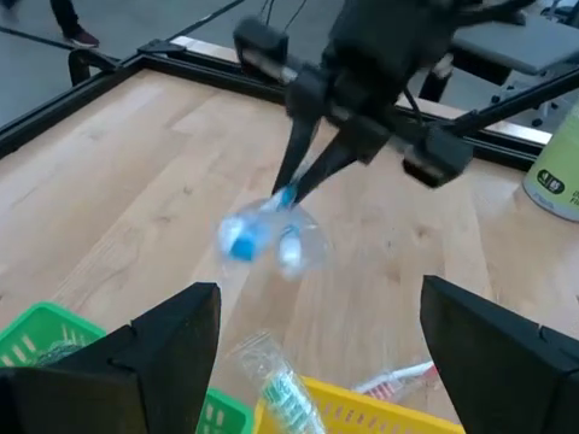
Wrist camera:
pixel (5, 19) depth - 279.1 cm
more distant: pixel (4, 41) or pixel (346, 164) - pixel (4, 41)
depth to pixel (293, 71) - 27.5 cm
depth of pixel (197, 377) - 8.4 cm
